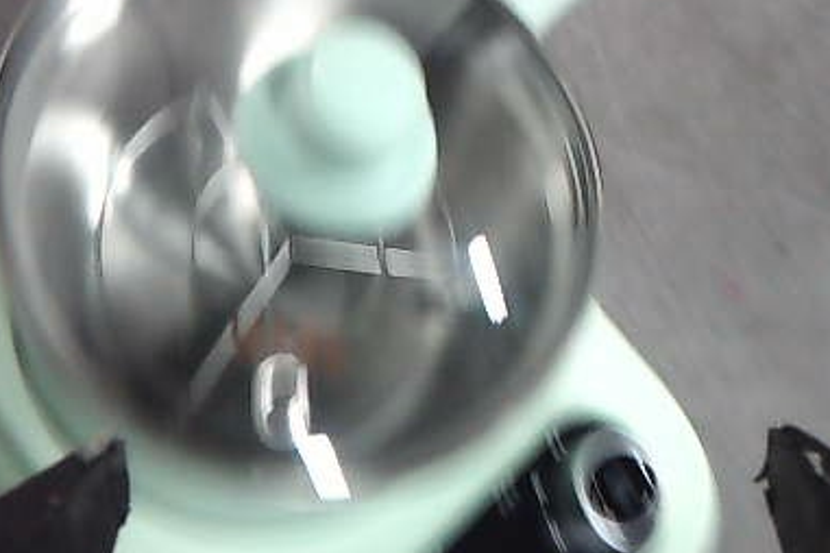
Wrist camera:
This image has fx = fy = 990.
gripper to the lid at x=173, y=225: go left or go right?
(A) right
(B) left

B

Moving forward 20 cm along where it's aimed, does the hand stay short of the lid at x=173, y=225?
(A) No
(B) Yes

A

